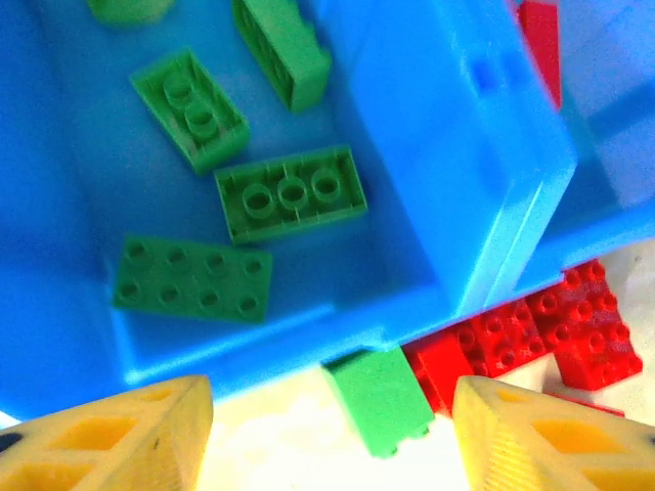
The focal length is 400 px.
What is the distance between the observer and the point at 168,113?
188mm

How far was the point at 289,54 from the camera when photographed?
18.5 cm

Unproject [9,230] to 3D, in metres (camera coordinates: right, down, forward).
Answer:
(-0.091, -0.004, 0.114)

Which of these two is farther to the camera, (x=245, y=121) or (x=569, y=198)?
(x=569, y=198)

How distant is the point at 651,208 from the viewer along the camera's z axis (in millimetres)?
178

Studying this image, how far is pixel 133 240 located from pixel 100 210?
3.6 centimetres

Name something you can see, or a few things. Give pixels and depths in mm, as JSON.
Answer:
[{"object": "green brick", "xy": [382, 399], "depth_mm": 166}]

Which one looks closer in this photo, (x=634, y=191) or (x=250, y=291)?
(x=250, y=291)

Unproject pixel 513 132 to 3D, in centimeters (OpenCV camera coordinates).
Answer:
(4.9, -3.0, 10.5)

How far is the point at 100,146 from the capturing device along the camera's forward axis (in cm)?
19.3

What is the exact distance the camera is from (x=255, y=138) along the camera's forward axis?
20.7 centimetres

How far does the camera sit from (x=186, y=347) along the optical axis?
184 millimetres

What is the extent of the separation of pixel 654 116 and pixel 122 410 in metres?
0.265

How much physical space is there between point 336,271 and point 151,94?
122 millimetres

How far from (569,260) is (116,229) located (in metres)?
0.202

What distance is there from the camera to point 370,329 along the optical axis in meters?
0.147

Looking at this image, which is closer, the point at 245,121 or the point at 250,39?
the point at 245,121

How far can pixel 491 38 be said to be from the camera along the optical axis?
0.110 metres
